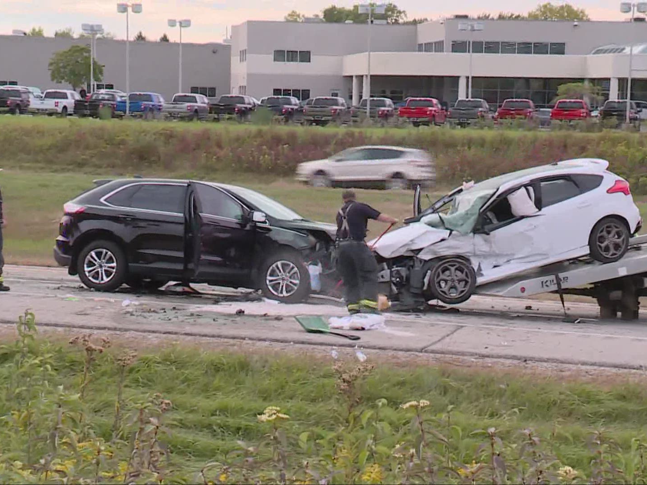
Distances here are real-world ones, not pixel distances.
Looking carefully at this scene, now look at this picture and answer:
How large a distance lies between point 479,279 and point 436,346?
2.63 m

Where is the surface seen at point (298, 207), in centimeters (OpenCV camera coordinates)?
(-67, -93, 2719)

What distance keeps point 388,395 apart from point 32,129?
35.1 metres

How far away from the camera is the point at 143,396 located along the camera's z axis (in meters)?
8.19

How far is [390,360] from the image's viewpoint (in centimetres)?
953

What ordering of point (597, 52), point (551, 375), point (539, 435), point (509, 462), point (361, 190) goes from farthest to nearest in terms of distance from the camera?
point (597, 52) > point (361, 190) > point (551, 375) > point (539, 435) > point (509, 462)

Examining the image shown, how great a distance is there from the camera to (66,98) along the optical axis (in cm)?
5639

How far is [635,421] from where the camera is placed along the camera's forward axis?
26.4ft

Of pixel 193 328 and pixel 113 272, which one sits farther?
pixel 113 272

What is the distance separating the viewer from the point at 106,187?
1421 centimetres

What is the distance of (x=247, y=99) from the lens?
5569 centimetres

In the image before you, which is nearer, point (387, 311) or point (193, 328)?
point (193, 328)

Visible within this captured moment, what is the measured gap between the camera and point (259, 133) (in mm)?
38912

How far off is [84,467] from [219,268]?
767 centimetres

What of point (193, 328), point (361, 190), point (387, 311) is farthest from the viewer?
point (361, 190)

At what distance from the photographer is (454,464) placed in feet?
20.6

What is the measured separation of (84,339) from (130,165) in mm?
31887

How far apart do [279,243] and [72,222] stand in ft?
9.39

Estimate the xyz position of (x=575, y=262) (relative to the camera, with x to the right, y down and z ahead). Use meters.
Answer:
(3.26, 0.26, 13.14)

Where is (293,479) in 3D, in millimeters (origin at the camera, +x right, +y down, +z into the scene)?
(-156, 1236, 5356)

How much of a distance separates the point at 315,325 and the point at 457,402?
2920 millimetres

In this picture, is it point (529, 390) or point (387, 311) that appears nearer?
point (529, 390)

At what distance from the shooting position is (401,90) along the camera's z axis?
259 ft
